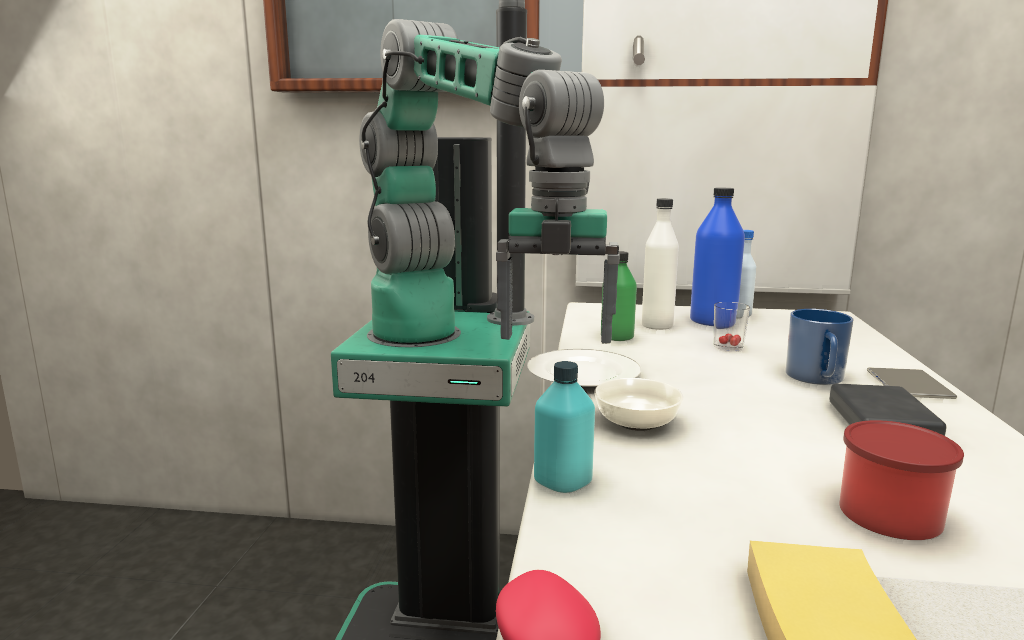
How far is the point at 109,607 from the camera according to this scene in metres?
2.004

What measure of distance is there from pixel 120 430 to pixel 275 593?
2.980 ft

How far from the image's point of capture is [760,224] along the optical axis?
6.309 feet

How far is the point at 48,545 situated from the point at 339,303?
1.277 meters

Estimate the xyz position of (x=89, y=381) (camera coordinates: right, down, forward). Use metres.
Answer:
(-1.492, 0.217, 2.436)

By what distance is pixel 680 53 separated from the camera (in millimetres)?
1837

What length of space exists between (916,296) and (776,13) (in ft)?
2.964

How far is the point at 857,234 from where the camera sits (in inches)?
78.06

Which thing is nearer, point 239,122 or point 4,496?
point 239,122

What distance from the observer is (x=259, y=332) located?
7.556ft

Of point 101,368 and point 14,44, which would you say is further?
point 101,368

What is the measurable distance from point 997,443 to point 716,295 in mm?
640

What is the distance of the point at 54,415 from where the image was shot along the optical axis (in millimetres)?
2491

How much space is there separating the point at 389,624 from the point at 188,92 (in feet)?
5.456

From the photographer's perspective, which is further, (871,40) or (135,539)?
(135,539)

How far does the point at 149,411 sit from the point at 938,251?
8.505 ft

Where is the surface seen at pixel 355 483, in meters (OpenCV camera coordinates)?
(-0.546, 0.570, 2.405)

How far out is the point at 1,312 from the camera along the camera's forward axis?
2.409m

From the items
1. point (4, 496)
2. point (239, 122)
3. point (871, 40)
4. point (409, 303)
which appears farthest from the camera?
point (4, 496)

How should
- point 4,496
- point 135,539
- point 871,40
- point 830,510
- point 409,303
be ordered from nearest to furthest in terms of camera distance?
point 830,510 < point 409,303 < point 871,40 < point 135,539 < point 4,496

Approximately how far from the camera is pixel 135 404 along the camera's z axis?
243.6 cm

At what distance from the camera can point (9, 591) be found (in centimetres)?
207.2

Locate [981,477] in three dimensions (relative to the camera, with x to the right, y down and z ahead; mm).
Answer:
(585, 196, 859)
